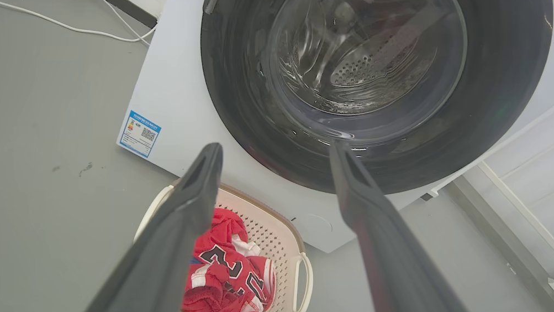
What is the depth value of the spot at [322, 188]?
about 0.532 m
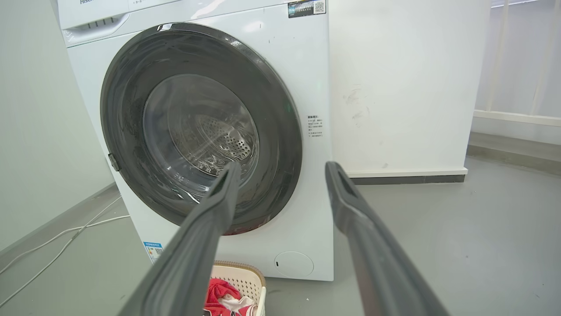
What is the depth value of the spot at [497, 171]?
about 1.080 m
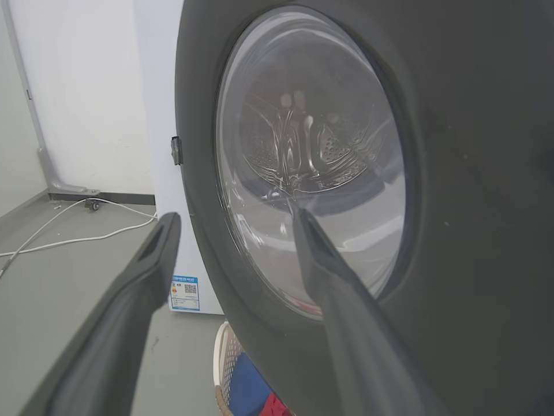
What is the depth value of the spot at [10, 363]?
about 0.550 m
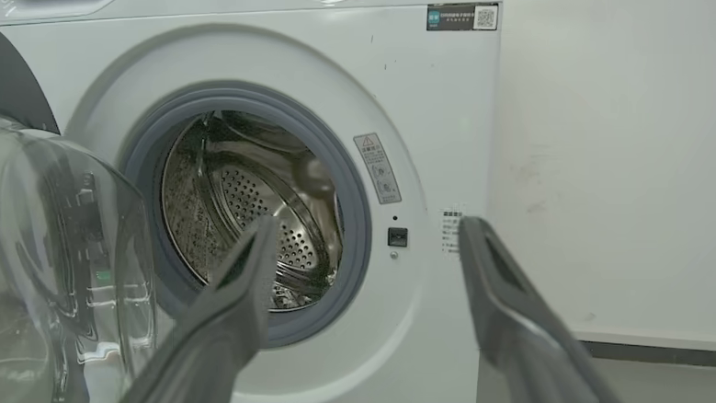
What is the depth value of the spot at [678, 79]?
about 0.913 m
